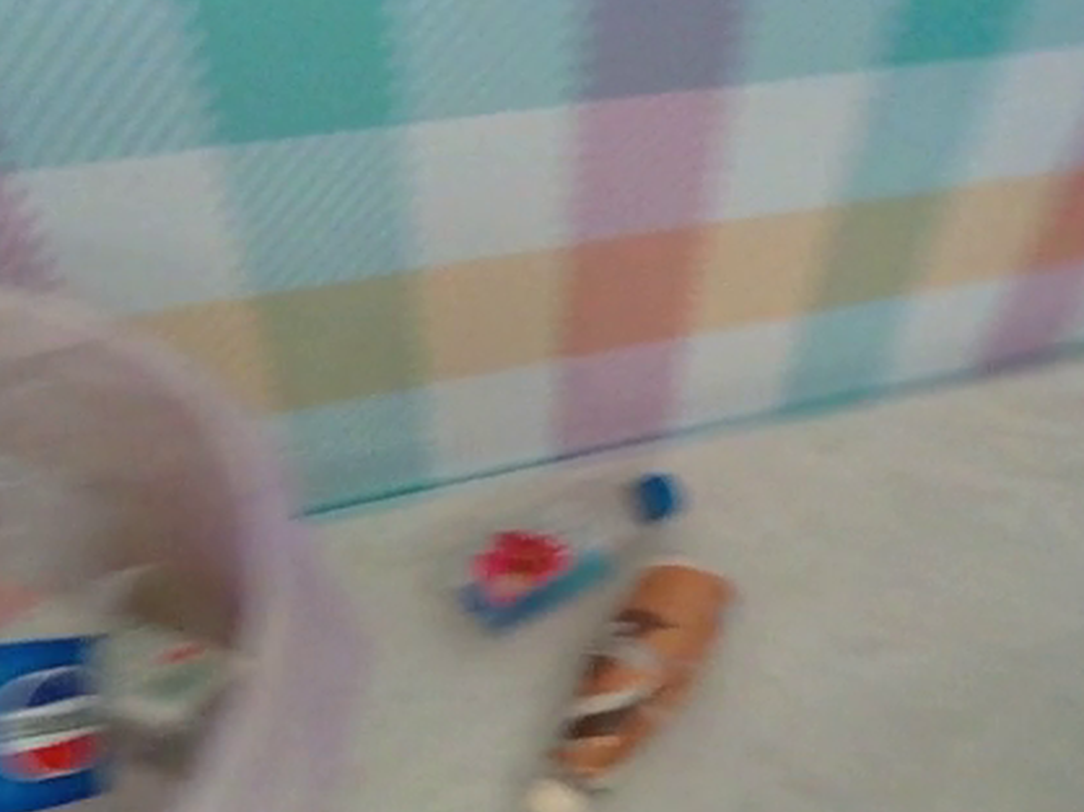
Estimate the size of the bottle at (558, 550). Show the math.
True span ≈ 15.1 cm
Edges: (463, 601), (679, 487)
Span in pixels = √((679 - 463)² + (601 - 487)²) = 244 px
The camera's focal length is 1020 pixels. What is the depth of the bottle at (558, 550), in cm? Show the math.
Distance from the camera = focal length · true span / span in pixels = 1020 · 15.1 / 244 = 63.1 cm
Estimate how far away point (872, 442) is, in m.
0.736
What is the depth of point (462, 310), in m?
0.590
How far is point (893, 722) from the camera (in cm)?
59.8
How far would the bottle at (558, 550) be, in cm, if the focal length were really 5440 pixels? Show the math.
Distance from the camera = focal length · true span / span in pixels = 5440 · 15.1 / 244 = 336.7 cm
